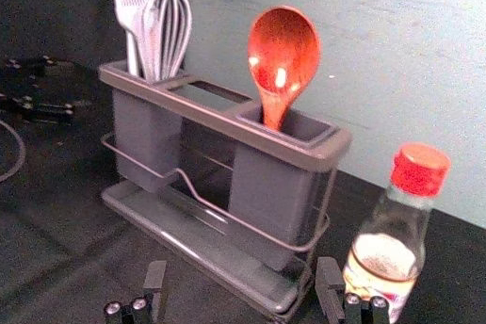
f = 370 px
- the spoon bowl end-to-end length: 8.3cm
